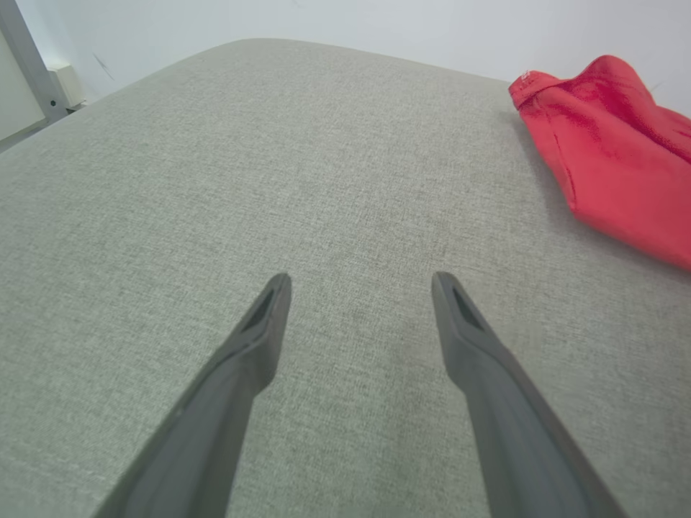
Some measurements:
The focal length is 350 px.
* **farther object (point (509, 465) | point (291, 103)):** point (291, 103)
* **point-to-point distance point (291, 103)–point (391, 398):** 244 mm
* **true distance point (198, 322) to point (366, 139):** 170 mm
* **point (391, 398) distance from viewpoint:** 146 mm
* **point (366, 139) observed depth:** 255 mm
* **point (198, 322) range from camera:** 165 mm
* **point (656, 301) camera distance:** 173 mm
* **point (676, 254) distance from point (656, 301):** 28 mm
